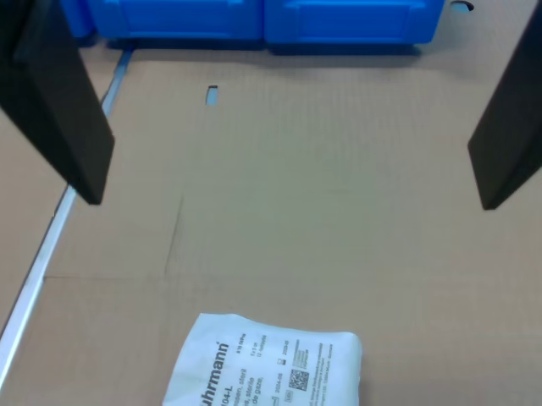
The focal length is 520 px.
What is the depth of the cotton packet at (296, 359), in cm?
24.6
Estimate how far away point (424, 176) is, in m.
0.377
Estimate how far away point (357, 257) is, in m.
0.328
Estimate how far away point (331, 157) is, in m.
0.390
